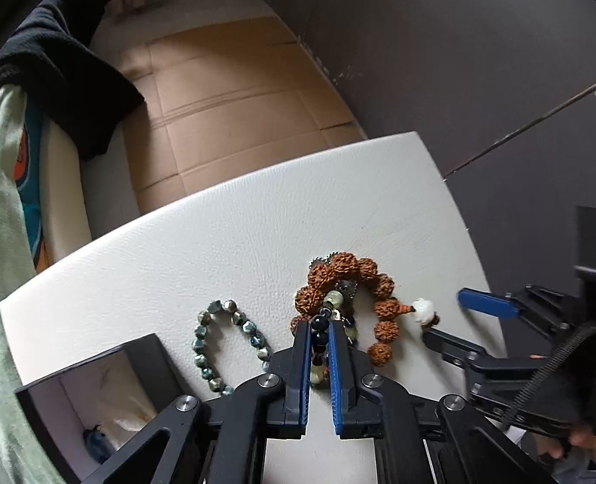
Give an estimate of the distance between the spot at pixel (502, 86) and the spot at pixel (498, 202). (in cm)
26.4 centimetres

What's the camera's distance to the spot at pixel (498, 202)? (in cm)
47.1 centimetres

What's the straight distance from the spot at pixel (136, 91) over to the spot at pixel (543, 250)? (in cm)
110.6 centimetres

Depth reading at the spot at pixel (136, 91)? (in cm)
57.1 centimetres

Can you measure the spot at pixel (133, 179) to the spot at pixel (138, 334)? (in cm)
59.8 centimetres

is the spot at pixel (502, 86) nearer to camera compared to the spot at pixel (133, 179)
yep

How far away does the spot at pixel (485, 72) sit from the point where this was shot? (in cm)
36.1 centimetres

